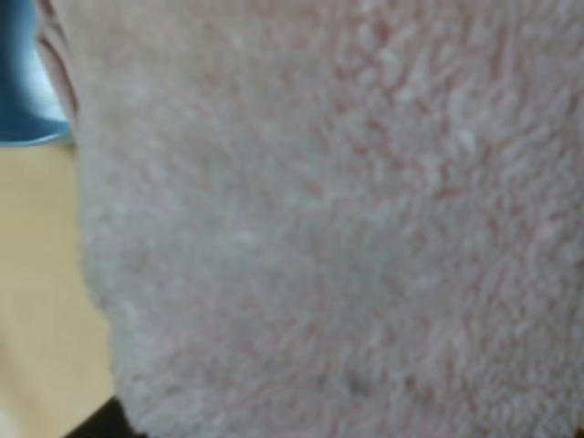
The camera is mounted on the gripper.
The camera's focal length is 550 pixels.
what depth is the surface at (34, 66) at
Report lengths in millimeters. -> 284
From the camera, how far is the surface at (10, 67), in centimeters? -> 28.5
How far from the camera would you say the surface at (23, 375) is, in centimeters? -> 31.0
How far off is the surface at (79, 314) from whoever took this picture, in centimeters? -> 30.2
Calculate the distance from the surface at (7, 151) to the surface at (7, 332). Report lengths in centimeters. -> 9.9
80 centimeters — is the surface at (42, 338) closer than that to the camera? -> Yes
